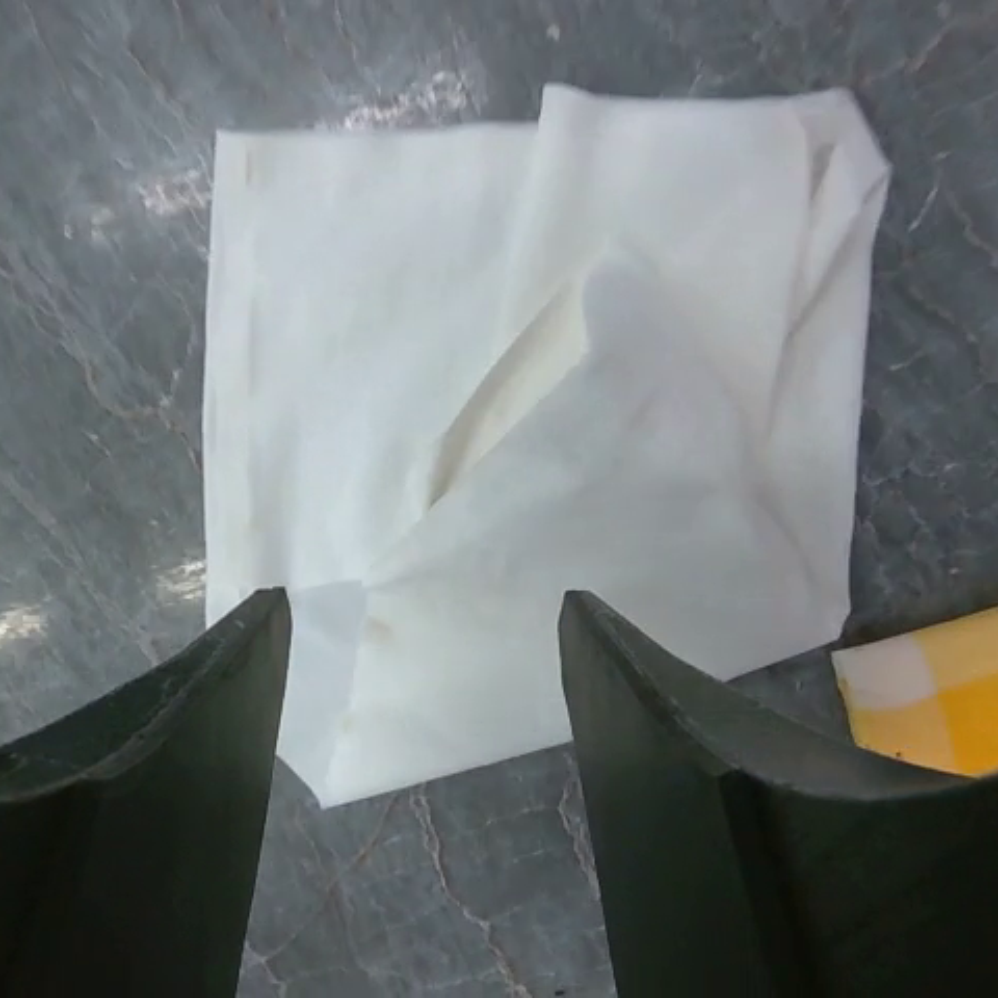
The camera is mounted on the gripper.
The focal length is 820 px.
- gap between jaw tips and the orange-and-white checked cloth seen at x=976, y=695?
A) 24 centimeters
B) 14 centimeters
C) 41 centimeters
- B)
